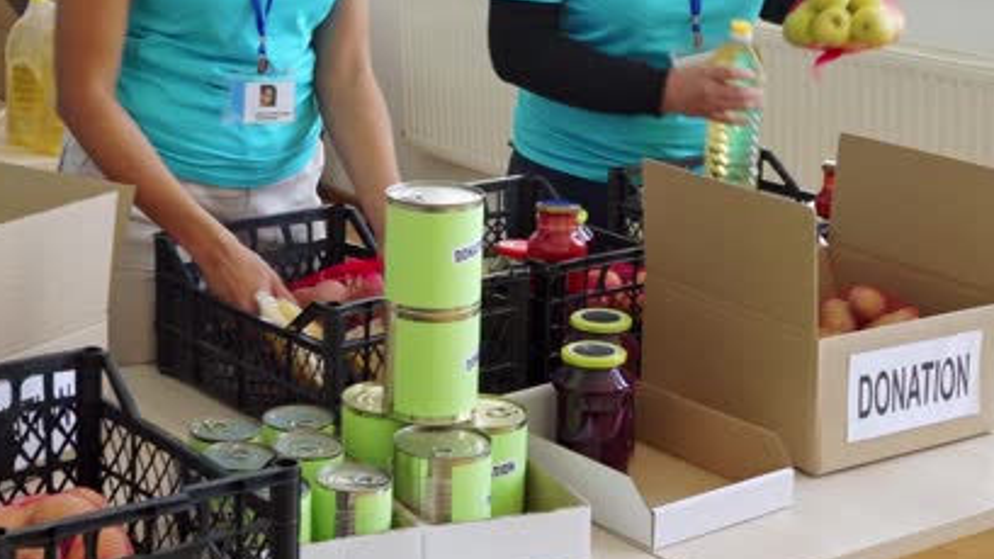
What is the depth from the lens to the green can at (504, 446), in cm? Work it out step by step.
Edge pixels: (496, 396), (507, 516)
Physical size across the line of sight ≈ 10.0 cm
Apparent size = √((507 − 496)² + (516 − 396)²) = 121 px
Focal length ≈ 1750 px
Depth = focal length × physical size ÷ apparent size = 1750 × 10.0 ÷ 121 = 144.6 cm
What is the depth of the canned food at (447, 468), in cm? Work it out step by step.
Edge pixels: (391, 474), (491, 474)
Physical size across the line of sight ≈ 8.0 cm
Apparent size = 491 − 391 = 100 px
Depth = focal length × physical size ÷ apparent size = 1750 × 8.0 ÷ 100 = 140.0 cm
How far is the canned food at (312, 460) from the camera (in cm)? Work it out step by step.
Edge pixels: (283, 432), (323, 469)
Physical size across the line of sight ≈ 4.4 cm
Apparent size = √((323 − 283)² + (469 − 432)²) = 54 px
Depth = focal length × physical size ÷ apparent size = 1750 × 4.4 ÷ 54 = 142.6 cm
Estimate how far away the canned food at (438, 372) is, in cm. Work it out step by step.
Edge pixels: (432, 312), (432, 424)
Physical size across the line of sight ≈ 9.0 cm
Apparent size = 424 − 312 = 112 px
Depth = focal length × physical size ÷ apparent size = 1750 × 9.0 ÷ 112 = 140.6 cm
